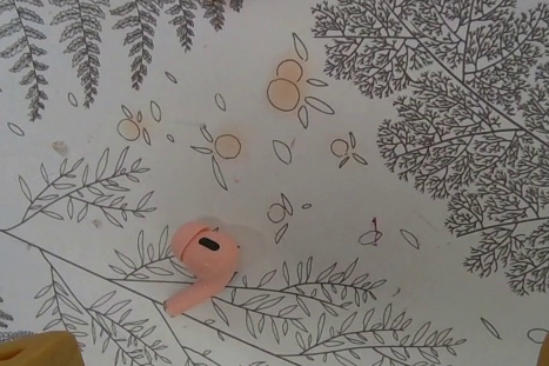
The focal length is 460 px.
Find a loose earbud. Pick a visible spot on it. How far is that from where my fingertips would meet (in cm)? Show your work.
Where the fingertips would meet: at (310, 356), depth ~ 9.4 cm
Loose earbud: at (202, 257), depth ~ 14.0 cm
Forward = object depth - fingertip depth = 14.0 - 9.4 = 4.6 cm
Right of the fingertips ~ -3.2 cm
Down from the fingertips ~ -1.3 cm
Total distance = sqrt(forward**2 + right**2 + down**2) = sqrt(4.6**2 + (-3.2)**2 + (-1.3)**2) = 5.8 cm
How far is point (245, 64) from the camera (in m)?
0.148
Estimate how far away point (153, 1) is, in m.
0.151
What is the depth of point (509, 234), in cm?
14.0
